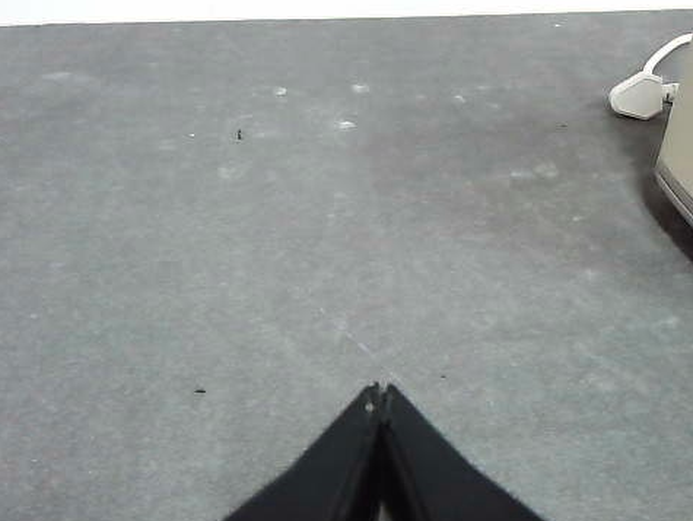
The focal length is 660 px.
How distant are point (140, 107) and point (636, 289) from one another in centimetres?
38.2

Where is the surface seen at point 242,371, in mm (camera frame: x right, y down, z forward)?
(-44, 48, 285)

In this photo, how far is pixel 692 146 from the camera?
0.336m

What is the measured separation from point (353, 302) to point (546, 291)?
9.6 cm

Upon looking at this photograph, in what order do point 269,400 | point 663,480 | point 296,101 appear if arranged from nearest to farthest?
point 663,480, point 269,400, point 296,101

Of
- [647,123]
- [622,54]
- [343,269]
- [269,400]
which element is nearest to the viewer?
[269,400]

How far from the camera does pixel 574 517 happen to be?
0.224 metres

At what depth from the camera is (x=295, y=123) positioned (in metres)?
0.492

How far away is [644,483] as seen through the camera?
0.234m

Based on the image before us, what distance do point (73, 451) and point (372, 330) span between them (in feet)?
0.429

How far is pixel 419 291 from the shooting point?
0.327 m

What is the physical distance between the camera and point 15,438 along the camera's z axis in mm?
260

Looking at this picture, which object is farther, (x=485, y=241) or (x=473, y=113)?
(x=473, y=113)

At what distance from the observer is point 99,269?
0.348m

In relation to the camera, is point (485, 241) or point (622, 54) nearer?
point (485, 241)

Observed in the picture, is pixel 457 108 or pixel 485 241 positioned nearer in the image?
pixel 485 241

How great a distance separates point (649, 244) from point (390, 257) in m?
0.143

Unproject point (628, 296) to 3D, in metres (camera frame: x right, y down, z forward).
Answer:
(0.138, 0.018, 0.319)

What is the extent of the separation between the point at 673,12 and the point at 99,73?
0.586 meters

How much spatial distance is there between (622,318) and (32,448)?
256mm

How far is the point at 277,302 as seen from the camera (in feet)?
1.055

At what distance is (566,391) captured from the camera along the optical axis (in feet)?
0.887

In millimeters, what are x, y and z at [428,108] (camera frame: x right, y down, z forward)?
(63, -117, 513)
